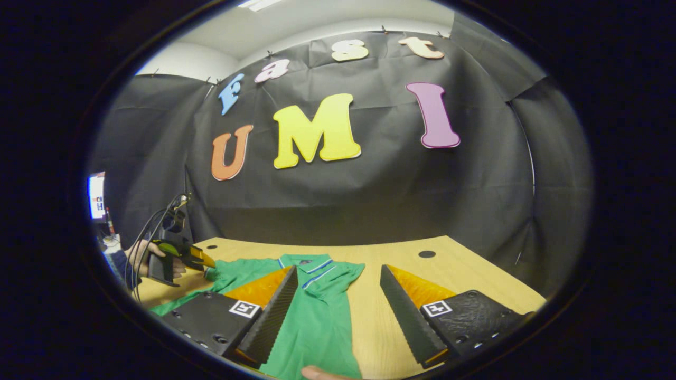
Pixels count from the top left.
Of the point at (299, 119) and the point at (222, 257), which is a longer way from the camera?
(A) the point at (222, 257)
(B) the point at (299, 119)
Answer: (B) the point at (299, 119)
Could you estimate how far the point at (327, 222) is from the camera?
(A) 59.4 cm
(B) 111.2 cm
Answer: (A) 59.4 cm
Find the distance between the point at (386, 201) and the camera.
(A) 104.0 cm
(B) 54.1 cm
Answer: (B) 54.1 cm
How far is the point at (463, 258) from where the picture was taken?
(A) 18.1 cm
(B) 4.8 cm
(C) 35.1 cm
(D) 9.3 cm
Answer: (C) 35.1 cm
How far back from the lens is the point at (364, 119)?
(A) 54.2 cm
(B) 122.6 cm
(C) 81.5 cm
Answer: (A) 54.2 cm
